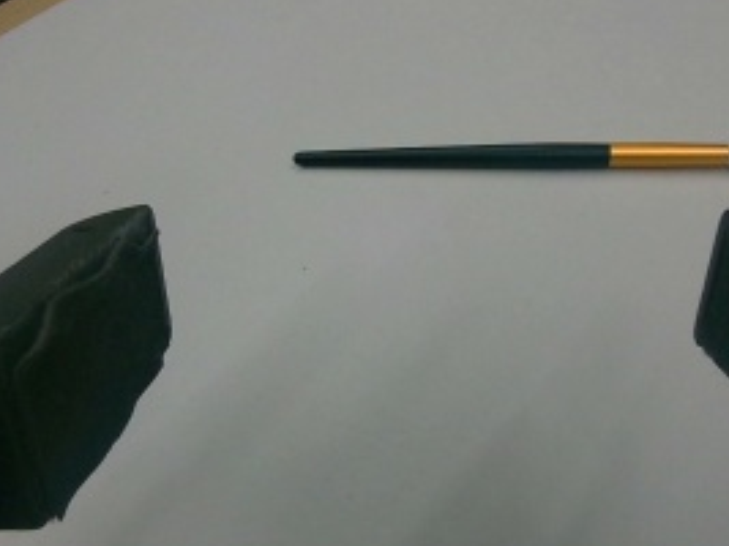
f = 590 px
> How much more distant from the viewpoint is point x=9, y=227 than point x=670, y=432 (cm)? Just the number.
9.2
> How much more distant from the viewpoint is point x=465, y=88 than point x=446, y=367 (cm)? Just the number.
7.1
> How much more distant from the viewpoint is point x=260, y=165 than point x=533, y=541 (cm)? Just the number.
9.5
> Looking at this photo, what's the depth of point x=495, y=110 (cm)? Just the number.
21.8
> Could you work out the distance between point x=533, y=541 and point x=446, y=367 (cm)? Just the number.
4.7
